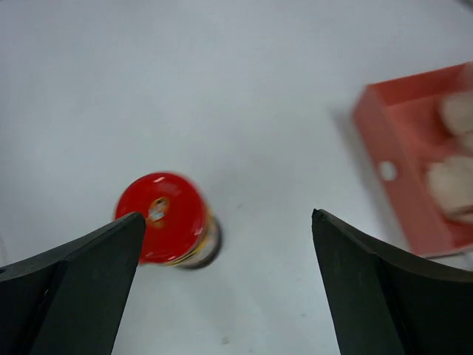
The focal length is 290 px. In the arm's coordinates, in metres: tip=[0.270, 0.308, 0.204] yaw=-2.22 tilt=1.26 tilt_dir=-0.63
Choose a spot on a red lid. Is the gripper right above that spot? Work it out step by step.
Red lid: pixel (171, 205)
Spot straight below the gripper: (241, 260)
Gap right in the image ≈ -0.042 m
Gap up in the image ≈ 0.021 m
Image right, in the arm's axes = (cos(yaw), sin(yaw)) = (cos(-2.22), sin(-2.22)) = (-0.605, -0.797)
Image up, in the arm's axes = (-sin(yaw), cos(yaw)) = (0.797, -0.605)
Move = gap right × image right + gap up × image up = -0.042 × (-0.605, -0.797) + 0.021 × (0.797, -0.605) = (0.042, 0.021) m
Target = tip + move = (0.270, 0.308) + (0.042, 0.021) = (0.312, 0.329) m
Distance to move = √(0.042² + 0.021²) = 0.047 m
Lined up (within 0.02 m)? 0.047 ≥ 0.02, so no
